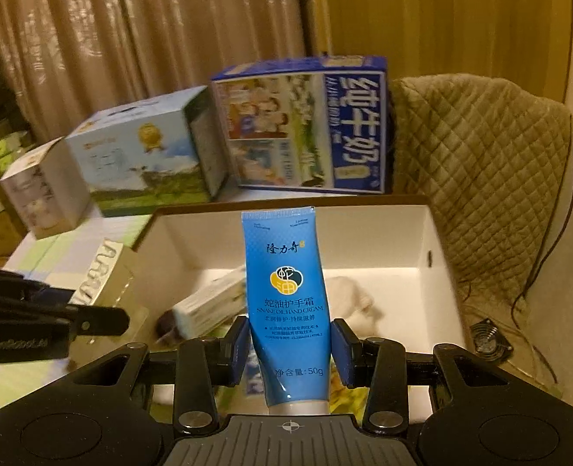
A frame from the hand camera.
Let me know the depth of the blue hand cream tube located at (286, 294). In meters, please. 0.149 meters
what depth is the quilted chair located at (478, 173) at
In meters, please. 0.540 meters
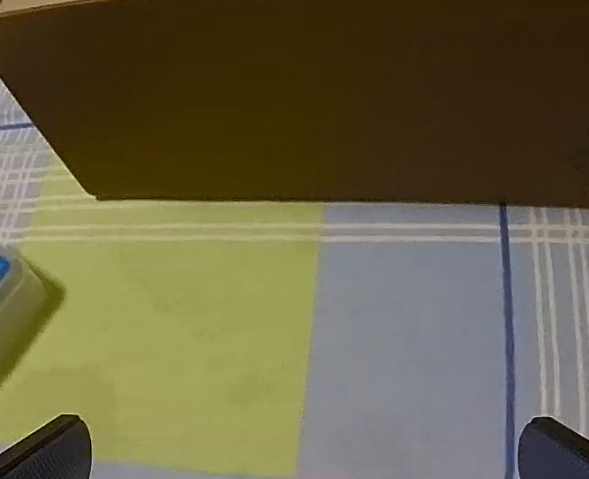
Let me know the depth of the big brown box located at (448, 113). In meters, please. 0.219 meters
what depth is the spot at pixel (169, 445) at
In meters, please. 0.239 meters
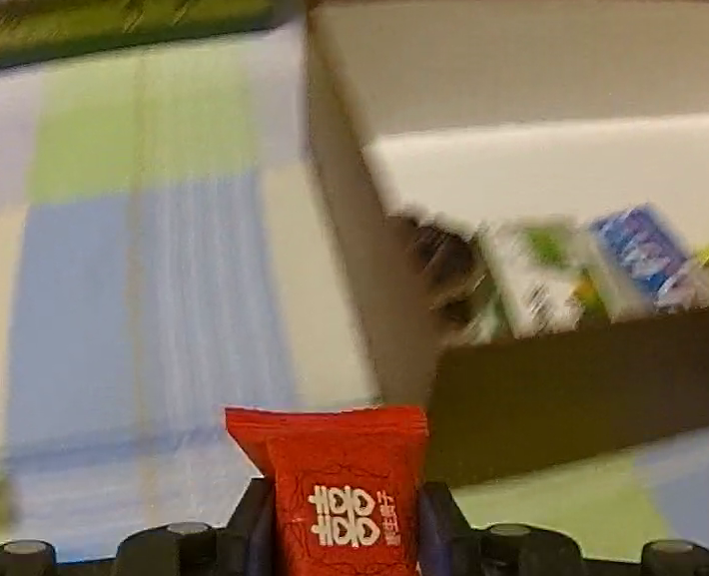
Let me know the depth of the red snack packet located at (347, 533). In meters, please. 0.131 meters
what depth is the spot at pixel (391, 308) at
In meters, please. 0.286 meters
